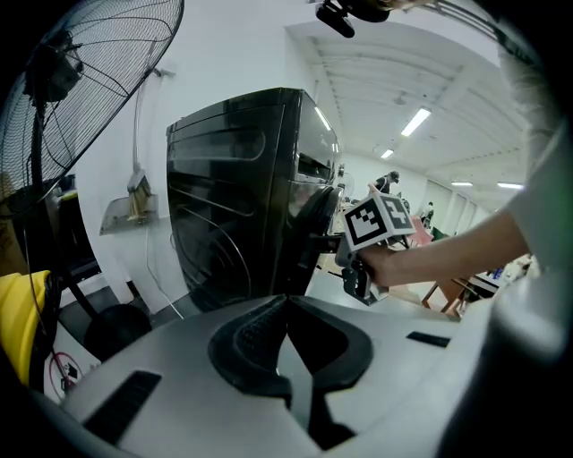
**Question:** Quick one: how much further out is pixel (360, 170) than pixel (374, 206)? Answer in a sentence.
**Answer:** That's about 5.15 meters.

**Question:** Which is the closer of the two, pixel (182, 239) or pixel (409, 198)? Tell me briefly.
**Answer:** Closer: pixel (182, 239)

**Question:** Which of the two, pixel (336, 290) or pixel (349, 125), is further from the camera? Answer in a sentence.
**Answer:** That's pixel (349, 125).

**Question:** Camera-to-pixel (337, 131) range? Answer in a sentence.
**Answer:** Its depth is about 3.80 meters.

